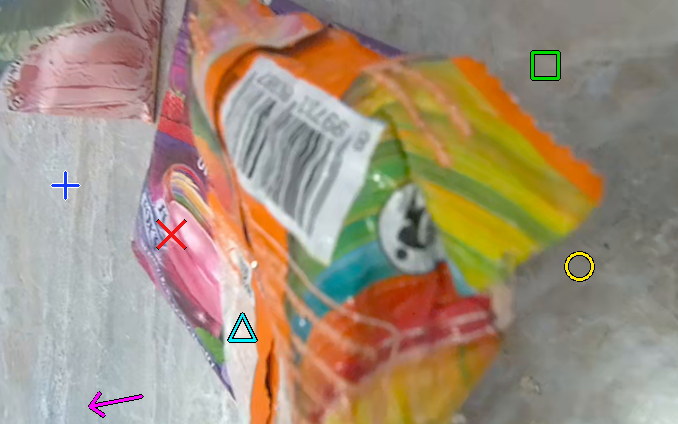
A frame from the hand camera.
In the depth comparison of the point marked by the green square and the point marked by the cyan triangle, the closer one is the point marked by the green square.
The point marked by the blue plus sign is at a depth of 35 centimeters.
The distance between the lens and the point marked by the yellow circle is 15 centimeters.
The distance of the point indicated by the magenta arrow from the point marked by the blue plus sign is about 13 centimeters.
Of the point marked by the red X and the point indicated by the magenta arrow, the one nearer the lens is the point marked by the red X.
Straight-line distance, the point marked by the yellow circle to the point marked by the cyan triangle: 12 centimeters.
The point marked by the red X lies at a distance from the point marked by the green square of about 16 centimeters.
